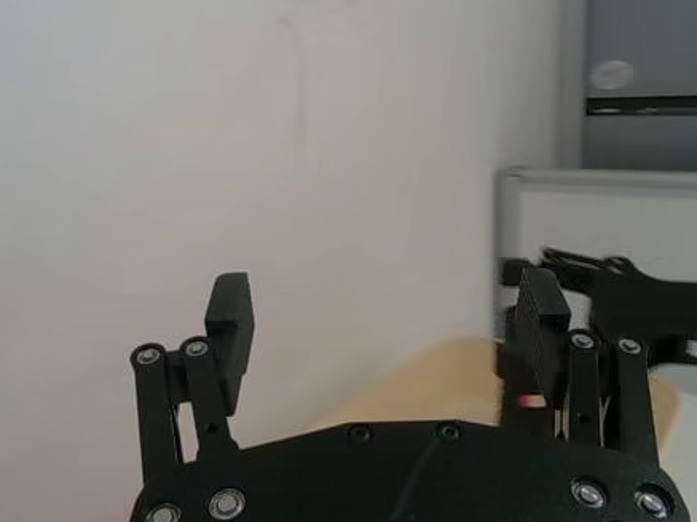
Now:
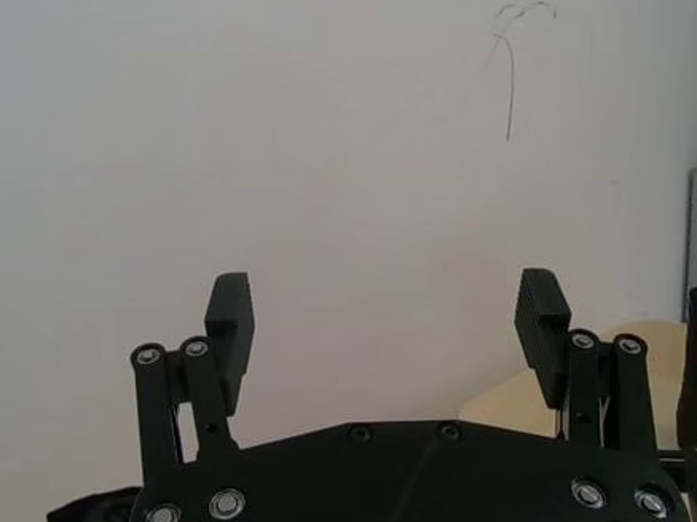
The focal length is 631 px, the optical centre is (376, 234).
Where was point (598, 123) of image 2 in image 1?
[402, 119]
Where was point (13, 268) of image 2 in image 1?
out of view
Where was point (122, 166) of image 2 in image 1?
out of view
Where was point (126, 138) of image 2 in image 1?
out of view
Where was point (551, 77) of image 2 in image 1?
[346, 64]
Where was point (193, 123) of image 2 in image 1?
out of view
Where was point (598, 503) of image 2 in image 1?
on the gripper
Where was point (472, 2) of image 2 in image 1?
out of view
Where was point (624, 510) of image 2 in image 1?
on the gripper
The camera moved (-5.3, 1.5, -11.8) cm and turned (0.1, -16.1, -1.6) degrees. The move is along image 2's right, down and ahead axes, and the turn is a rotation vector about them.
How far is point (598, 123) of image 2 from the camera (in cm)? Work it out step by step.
Same point in image 1: (402, 119)
Lens distortion: small
Corrected for the turn = (402, 119) rotated by (-0.1, 16.1, 1.6) degrees = (590, 117)
Disparity in x = 590 - 598 = -8 px, too small to triangulate
Estimated depth ≈ 78.1 cm
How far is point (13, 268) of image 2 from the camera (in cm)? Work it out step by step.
Same point in image 1: out of view, so can't triangulate
Estimated depth ≈ 37.5 cm
